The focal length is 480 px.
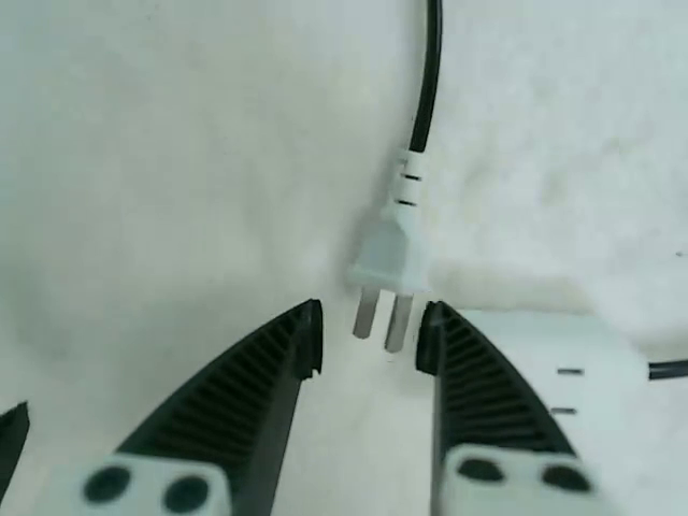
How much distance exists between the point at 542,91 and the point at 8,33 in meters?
0.150

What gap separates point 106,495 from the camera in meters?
0.070

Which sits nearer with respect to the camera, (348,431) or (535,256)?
(535,256)

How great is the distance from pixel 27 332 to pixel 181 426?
108mm

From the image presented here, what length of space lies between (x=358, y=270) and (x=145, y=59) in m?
0.085

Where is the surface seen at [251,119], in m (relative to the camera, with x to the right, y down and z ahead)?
(-0.029, -0.040, 0.139)

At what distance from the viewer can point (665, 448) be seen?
0.163 metres

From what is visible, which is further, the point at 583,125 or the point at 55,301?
the point at 55,301

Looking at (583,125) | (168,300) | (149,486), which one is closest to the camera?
(149,486)

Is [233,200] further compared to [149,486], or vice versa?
[233,200]

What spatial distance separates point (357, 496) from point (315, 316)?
8.3 cm

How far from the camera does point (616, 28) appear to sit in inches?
5.00

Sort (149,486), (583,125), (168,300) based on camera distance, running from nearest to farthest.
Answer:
(149,486), (583,125), (168,300)

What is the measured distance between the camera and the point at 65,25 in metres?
0.134

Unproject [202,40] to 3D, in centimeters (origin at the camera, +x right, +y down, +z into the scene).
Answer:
(-4.2, -6.0, 13.4)

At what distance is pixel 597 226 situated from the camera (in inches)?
5.60

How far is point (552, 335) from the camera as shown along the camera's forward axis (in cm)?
15.2

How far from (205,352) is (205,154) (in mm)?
65

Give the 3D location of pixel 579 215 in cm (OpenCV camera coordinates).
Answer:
(6.6, -1.2, 14.2)

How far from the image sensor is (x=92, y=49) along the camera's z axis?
0.136 metres

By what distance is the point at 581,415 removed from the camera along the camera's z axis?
0.523ft

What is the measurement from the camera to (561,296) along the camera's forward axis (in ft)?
0.489

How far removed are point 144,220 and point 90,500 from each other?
0.096 metres
